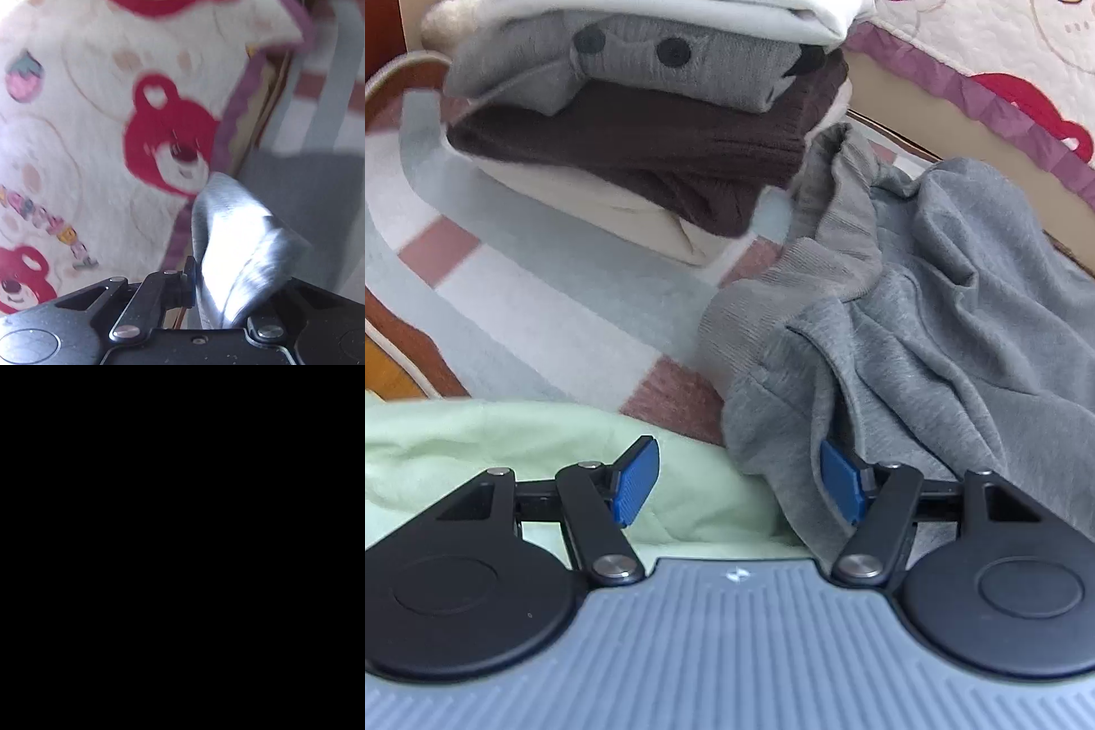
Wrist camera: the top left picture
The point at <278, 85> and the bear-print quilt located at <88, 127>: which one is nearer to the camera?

The bear-print quilt located at <88, 127>.

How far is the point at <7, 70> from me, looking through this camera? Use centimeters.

28.1 cm.

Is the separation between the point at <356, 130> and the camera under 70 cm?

Yes.

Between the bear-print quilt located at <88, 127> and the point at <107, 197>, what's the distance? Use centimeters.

12.6 cm.

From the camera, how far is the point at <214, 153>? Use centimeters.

45.3 cm.

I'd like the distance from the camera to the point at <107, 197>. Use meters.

0.415 m.

